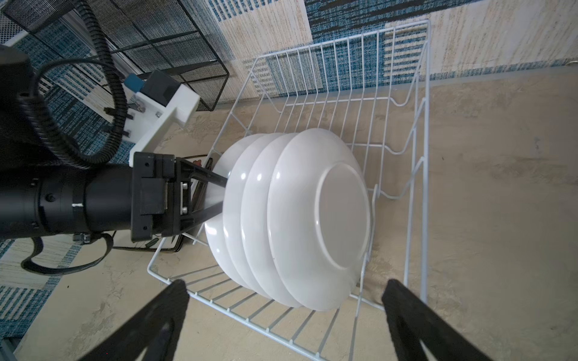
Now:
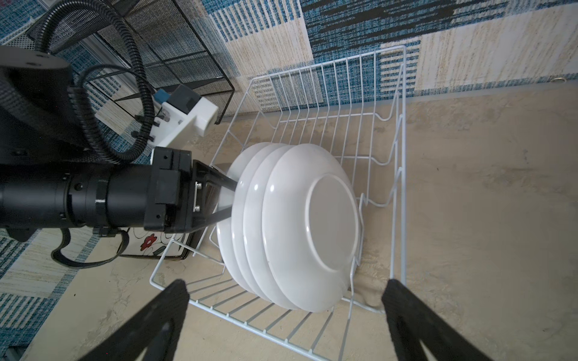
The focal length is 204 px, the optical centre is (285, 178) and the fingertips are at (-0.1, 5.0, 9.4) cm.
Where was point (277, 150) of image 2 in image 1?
[278, 139]
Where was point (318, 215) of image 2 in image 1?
[328, 208]
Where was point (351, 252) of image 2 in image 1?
[361, 248]
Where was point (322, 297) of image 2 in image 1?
[330, 295]
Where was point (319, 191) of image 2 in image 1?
[330, 182]
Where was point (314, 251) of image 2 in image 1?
[323, 247]
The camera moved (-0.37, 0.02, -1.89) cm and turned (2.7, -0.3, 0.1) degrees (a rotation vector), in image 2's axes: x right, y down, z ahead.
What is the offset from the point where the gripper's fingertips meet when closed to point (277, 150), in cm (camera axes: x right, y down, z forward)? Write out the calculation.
Match in image 1: (278, 139)
Lens distortion: small
With the camera's turn undone = (278, 139) rotated by (-2.7, 0.3, -0.1) degrees = (279, 149)
Shift in x = 279 - 277 = 2 px, too small to triangulate
Depth ≈ 25.1 cm
Right of the camera ≈ -1.0 cm
Down from the camera ≈ -3.1 cm
From the fingertips = (right, down, depth) - fingertips = (-1.0, -3.1, 25.1) - (-0.1, 5.0, 9.4) = (-0.9, -8.1, 15.7) cm
Would the fingertips close on that exact spot? no
